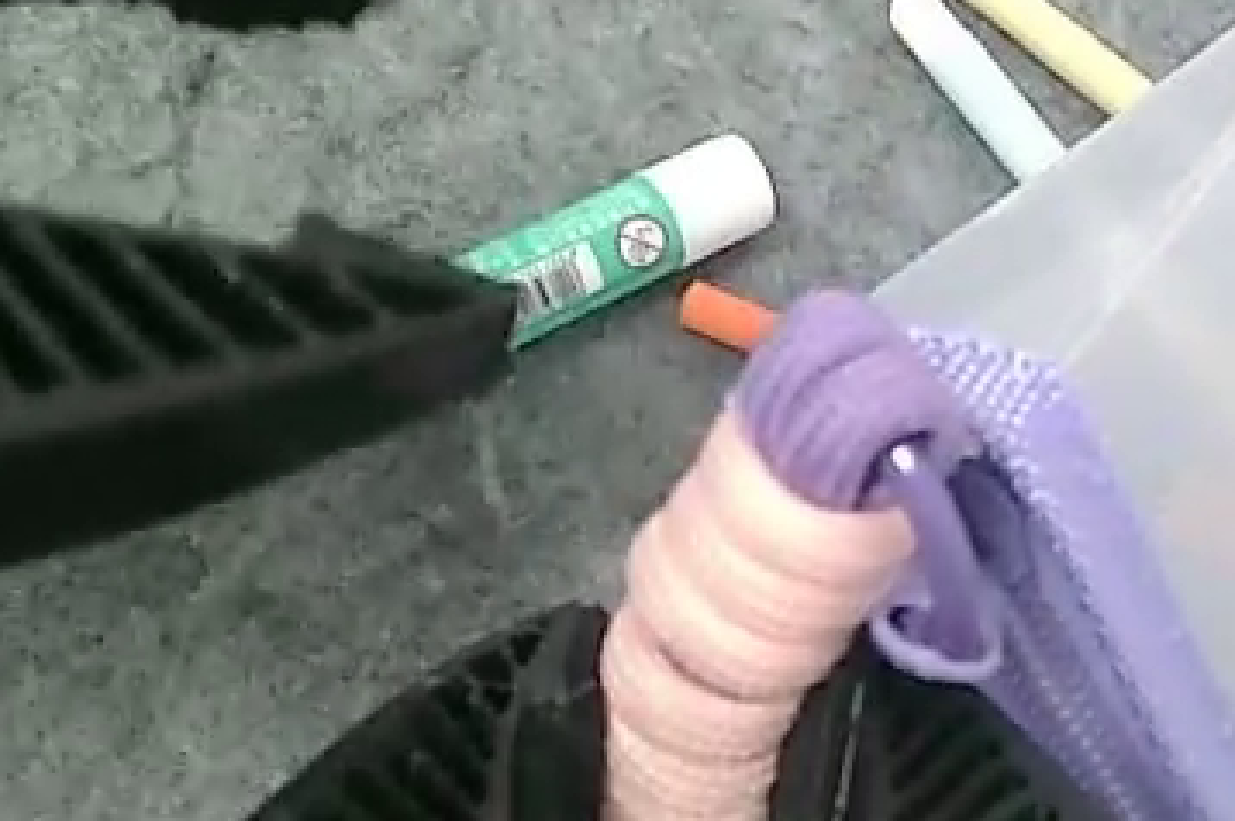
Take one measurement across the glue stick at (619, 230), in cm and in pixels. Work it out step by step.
Real size ≈ 1.9 cm
Opposite edges: (601, 191), (645, 284)
Apparent size = √((645 - 601)² + (284 - 191)²) = 103 px
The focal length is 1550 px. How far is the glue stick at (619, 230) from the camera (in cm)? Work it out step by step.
Distance from the camera = focal length · real size / apparent size = 1550 · 1.9 / 103 = 28.6 cm
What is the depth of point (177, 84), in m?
0.296
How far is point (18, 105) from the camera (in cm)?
28.8
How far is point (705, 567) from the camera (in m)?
0.104
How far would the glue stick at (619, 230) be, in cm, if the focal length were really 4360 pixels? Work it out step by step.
Distance from the camera = focal length · real size / apparent size = 4360 · 1.9 / 103 = 80.4 cm
